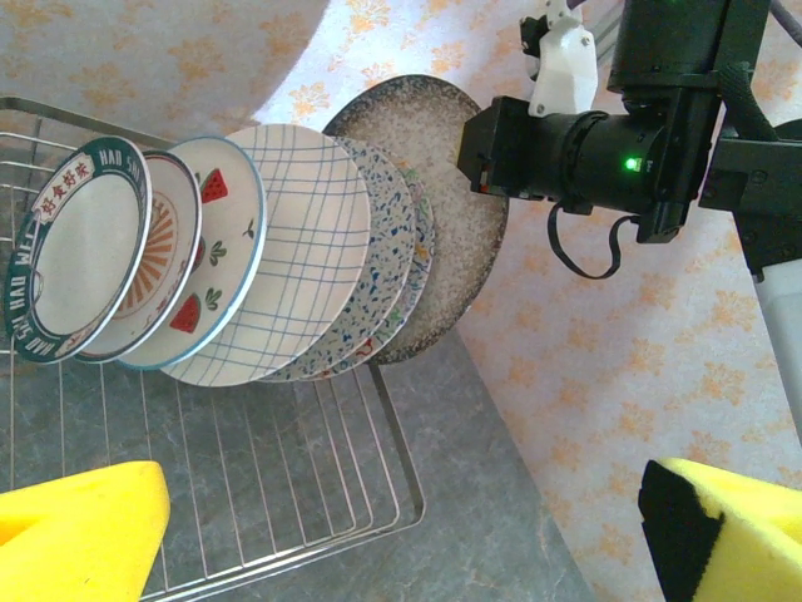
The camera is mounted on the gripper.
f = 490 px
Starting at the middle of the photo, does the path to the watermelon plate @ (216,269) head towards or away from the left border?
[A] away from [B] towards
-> B
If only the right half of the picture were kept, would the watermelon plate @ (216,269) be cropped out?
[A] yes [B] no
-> A
